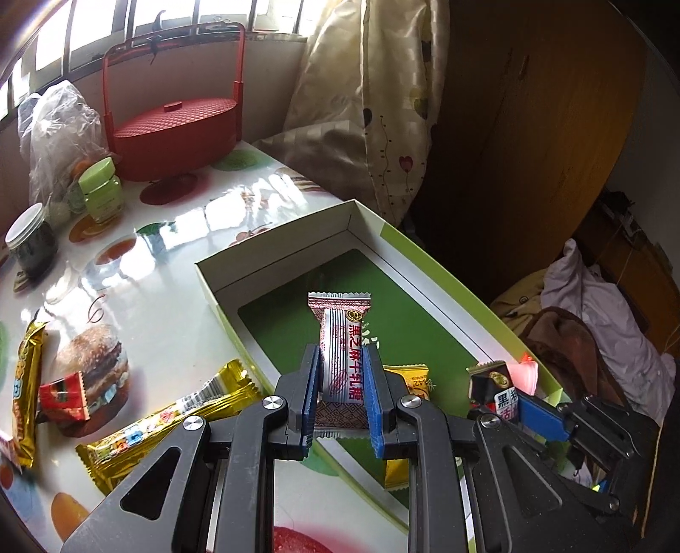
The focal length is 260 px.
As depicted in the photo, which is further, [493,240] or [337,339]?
[493,240]

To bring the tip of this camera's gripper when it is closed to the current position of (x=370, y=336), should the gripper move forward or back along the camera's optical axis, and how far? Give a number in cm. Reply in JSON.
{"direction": "forward", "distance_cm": 5.2}

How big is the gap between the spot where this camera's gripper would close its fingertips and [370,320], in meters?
0.07

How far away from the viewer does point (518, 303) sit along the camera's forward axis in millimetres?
706

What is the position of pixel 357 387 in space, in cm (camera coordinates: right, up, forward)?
(0.9, -4.4, 10.8)

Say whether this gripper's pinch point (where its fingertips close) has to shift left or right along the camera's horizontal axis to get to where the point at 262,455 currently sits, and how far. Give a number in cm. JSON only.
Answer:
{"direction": "left", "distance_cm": 2.0}

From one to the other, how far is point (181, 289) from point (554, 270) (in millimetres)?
953

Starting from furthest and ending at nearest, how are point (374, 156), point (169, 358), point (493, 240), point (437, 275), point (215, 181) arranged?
point (493, 240) > point (374, 156) > point (215, 181) > point (437, 275) > point (169, 358)

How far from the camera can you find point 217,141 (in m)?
0.31

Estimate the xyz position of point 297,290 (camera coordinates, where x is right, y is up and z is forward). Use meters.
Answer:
(-0.030, -0.003, 0.197)

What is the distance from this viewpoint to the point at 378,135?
50.9 cm

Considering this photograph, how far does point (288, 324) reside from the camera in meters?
0.18

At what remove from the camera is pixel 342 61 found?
0.47 m

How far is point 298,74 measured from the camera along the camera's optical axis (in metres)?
0.50

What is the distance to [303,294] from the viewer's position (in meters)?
0.20

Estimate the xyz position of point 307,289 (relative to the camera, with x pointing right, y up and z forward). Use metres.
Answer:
(-0.023, -0.003, 0.199)

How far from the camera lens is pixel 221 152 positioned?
33.0 centimetres

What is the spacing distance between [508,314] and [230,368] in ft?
2.70

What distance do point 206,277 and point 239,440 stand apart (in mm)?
131

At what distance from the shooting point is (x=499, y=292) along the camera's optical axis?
843mm

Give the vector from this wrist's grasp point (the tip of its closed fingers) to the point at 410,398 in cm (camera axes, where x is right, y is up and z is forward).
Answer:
(2.5, -0.3, -5.0)

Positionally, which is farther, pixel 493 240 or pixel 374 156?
pixel 493 240

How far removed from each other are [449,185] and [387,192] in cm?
35.0

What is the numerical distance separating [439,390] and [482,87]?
811 millimetres

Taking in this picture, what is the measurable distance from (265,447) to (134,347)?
0.15 metres

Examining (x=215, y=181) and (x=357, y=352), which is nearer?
(x=357, y=352)

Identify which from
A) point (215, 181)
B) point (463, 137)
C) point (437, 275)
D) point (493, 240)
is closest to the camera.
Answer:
point (437, 275)
